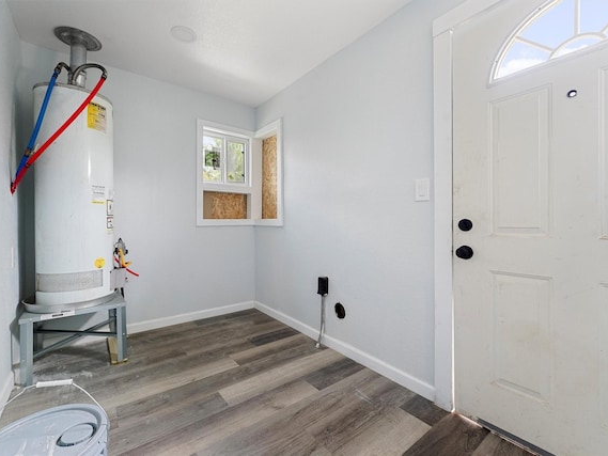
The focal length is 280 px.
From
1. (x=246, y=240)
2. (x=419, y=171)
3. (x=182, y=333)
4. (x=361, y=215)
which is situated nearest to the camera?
(x=419, y=171)

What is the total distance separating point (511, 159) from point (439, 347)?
105 cm

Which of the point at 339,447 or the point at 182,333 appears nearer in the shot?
the point at 339,447

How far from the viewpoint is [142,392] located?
1665 mm

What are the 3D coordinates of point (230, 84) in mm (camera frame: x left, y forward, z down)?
(738, 2750, -1424)

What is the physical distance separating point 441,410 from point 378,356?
1.56 ft

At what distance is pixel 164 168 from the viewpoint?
267 cm

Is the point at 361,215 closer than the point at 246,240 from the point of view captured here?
Yes

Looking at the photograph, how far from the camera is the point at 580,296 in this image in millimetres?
1190

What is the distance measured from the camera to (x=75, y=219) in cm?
175

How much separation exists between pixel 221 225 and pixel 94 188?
1.37 metres

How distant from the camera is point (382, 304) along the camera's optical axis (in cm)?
195

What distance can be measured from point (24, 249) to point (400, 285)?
2715 mm

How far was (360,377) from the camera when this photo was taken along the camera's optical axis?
1.89 metres

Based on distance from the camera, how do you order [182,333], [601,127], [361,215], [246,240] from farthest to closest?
[246,240] > [182,333] > [361,215] > [601,127]

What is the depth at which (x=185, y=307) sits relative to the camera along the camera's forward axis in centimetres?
282

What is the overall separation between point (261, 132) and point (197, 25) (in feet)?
4.45

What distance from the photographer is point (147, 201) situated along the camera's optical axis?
8.51ft

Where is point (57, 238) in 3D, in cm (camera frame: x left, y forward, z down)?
(157, 172, 7)

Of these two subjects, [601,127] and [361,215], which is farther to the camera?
[361,215]

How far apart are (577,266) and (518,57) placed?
97 centimetres

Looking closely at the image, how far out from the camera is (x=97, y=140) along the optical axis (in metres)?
1.83

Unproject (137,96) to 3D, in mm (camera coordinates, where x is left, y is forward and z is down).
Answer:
(1544, 2520, -1215)
